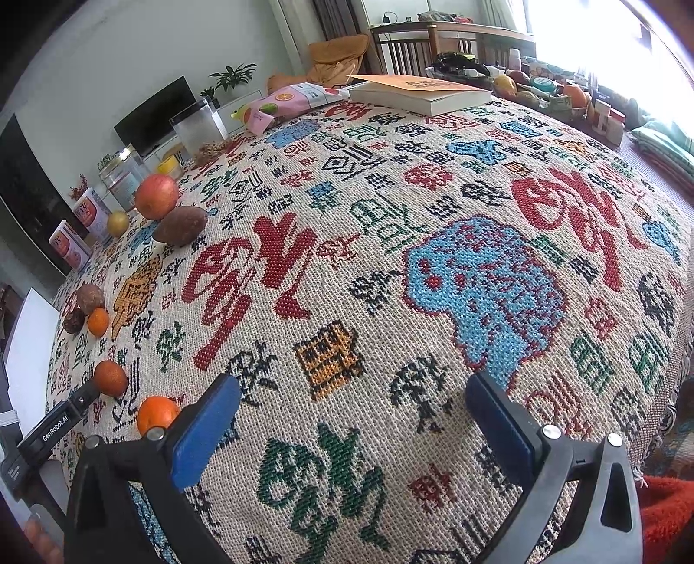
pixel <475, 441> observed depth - 0.095 meters
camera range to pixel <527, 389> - 0.101 meters
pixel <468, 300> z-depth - 0.134 meters
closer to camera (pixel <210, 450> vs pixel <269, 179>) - pixel <210, 450>
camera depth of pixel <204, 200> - 0.292 meters
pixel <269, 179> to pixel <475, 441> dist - 0.299 meters
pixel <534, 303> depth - 0.122 meters
